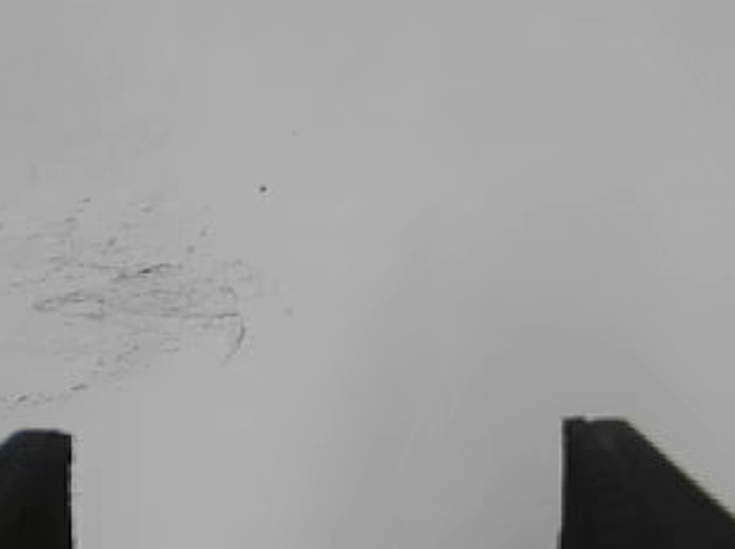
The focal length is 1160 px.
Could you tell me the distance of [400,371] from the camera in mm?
394

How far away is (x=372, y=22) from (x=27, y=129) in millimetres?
149

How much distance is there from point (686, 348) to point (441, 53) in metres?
0.16

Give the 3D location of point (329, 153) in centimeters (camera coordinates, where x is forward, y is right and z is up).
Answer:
(44.8, -1.5, 4.7)

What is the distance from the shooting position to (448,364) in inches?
15.61

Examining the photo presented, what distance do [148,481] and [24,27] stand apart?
21.2 cm

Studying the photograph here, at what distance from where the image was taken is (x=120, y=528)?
1.165 ft

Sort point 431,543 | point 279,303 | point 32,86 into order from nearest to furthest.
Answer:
point 431,543
point 279,303
point 32,86

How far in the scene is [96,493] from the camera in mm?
361

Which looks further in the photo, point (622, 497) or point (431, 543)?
point (431, 543)

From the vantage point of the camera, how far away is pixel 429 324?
40.5cm

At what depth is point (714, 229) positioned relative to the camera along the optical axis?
43.8cm

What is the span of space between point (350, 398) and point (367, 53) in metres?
0.16

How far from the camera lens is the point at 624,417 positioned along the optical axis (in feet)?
1.28

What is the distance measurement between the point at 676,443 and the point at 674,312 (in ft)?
0.17

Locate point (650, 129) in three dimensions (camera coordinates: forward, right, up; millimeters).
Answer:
(465, 112, 57)

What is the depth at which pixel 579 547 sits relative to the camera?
0.368 feet

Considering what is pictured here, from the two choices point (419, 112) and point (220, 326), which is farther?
point (419, 112)

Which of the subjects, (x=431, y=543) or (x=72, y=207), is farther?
(x=72, y=207)

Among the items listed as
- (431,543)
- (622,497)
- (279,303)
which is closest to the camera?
(622,497)

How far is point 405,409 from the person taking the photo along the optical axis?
386 millimetres

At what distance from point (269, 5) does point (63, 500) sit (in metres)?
0.40

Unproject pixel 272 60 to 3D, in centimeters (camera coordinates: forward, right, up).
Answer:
(47.4, -3.9, 8.7)
